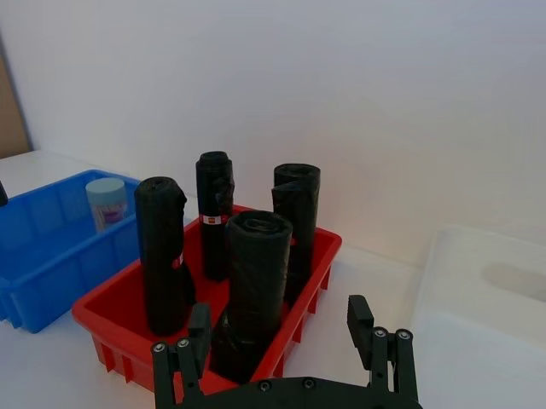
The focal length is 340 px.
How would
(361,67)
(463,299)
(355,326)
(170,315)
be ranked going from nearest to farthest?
(355,326)
(170,315)
(463,299)
(361,67)

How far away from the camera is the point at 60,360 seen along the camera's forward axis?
31.6 cm

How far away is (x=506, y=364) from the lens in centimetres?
33.1

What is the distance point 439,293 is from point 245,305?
0.799 ft

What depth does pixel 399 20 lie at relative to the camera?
0.371m

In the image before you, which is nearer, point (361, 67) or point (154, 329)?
point (154, 329)

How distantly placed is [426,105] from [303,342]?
0.304 metres

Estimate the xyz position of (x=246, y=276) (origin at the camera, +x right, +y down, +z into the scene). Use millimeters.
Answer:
(-18, 52, 243)

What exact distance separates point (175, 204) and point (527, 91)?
1.212 ft

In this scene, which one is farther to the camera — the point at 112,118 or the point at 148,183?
the point at 112,118

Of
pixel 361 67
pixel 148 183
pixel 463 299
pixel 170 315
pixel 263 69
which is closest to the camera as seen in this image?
pixel 148 183

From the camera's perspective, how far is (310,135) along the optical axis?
1.557ft

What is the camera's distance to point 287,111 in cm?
47.6

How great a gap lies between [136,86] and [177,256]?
40.4 centimetres

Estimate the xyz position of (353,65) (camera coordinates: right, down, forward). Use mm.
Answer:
(101, -172, 411)

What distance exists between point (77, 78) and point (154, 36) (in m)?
0.227

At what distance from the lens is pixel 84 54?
24.07 inches

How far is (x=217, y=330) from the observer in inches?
11.28

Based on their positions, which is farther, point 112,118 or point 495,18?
point 112,118

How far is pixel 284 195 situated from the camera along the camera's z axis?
327 mm

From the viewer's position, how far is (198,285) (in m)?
0.412

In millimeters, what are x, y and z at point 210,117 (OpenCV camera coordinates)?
(-99, -141, 540)

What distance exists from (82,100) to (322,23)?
1.660ft
